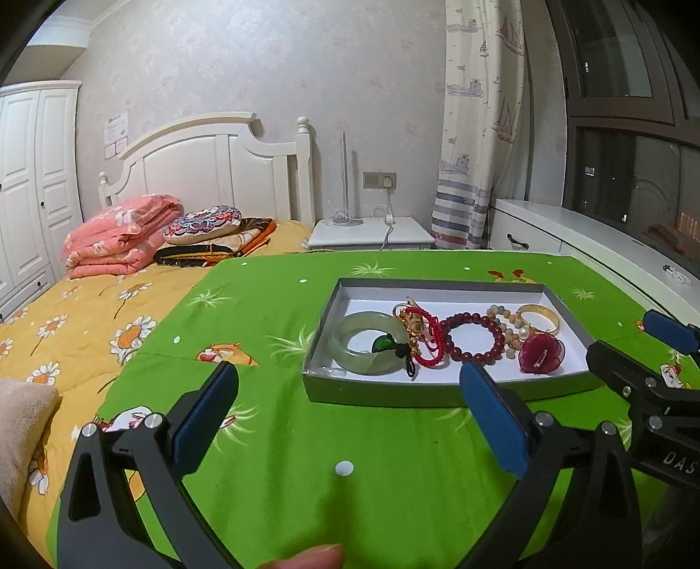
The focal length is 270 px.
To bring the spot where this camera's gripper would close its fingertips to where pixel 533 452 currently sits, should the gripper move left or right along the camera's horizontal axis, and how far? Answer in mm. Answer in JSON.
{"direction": "right", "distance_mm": 54}

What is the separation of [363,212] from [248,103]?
898 mm

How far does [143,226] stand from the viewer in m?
0.988

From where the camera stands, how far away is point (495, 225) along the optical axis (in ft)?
2.914

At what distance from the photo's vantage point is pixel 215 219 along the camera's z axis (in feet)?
3.297

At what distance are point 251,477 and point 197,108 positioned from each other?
1.697 meters

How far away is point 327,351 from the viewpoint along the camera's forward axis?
24.6cm

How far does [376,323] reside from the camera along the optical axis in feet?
0.933

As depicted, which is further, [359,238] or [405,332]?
[359,238]

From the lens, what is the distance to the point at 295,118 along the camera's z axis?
1.181 meters

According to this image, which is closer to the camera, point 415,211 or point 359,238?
point 359,238

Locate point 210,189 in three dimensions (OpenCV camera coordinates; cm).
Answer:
(-77.4, -55.2, 130.0)

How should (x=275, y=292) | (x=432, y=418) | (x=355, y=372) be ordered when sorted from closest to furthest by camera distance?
(x=432, y=418) → (x=355, y=372) → (x=275, y=292)

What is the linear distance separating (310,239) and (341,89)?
0.821 metres

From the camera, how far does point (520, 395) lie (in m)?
0.180

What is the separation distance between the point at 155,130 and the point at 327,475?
180.2 centimetres

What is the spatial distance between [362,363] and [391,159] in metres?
1.309

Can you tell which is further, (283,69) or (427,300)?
(283,69)

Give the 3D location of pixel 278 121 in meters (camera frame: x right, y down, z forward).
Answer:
(-0.365, -0.867, 1.183)

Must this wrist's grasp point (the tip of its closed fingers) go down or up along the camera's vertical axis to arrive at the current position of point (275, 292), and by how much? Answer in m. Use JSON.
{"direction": "up", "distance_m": 0.029}

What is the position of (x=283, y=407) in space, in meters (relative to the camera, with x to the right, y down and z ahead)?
(-0.054, 0.098, 0.203)

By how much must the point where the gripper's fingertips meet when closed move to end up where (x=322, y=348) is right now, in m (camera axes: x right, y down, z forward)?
(-0.024, 0.020, 0.111)

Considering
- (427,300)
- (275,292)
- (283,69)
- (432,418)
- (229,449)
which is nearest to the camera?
(229,449)

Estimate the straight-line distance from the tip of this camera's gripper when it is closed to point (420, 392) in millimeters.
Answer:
89

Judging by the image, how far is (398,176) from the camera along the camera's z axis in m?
1.331

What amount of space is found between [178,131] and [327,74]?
88.1 cm

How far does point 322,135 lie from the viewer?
1226 mm
